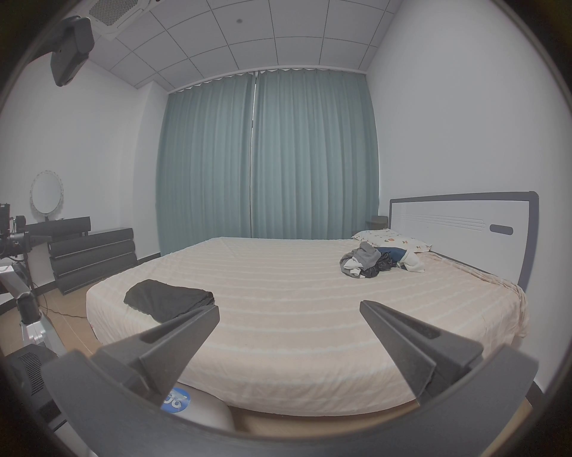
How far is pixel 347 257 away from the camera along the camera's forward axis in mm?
830

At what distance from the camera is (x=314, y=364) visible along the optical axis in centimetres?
26.9

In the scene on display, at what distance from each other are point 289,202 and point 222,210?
900 millimetres

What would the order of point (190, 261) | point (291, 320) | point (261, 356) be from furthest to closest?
point (190, 261), point (291, 320), point (261, 356)

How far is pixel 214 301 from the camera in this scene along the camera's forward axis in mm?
495

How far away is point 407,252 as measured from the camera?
706 millimetres

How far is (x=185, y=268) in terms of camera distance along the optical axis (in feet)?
2.504

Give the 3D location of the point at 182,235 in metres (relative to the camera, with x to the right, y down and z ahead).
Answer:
(-1.569, 0.104, 2.081)

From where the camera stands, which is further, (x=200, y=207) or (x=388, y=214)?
(x=200, y=207)

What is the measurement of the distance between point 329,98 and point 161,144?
8.816ft

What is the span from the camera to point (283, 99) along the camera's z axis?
173.8 centimetres

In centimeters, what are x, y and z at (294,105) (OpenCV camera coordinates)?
(11.3, -166.5, 174.4)

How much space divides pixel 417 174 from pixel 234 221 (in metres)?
2.105

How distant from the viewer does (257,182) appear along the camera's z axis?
191.9 cm

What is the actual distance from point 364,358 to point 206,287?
2.003 feet

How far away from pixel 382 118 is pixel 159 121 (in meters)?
3.344

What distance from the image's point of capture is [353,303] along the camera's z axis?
0.488 metres

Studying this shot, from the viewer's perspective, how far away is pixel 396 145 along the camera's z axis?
1328 millimetres

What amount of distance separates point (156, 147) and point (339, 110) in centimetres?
283.6

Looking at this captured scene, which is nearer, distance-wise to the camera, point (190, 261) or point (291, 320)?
point (291, 320)

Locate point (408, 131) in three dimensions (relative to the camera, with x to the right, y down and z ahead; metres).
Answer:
(1.184, -0.939, 1.084)

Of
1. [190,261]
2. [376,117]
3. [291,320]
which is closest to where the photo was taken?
[291,320]

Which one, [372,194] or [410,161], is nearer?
[410,161]
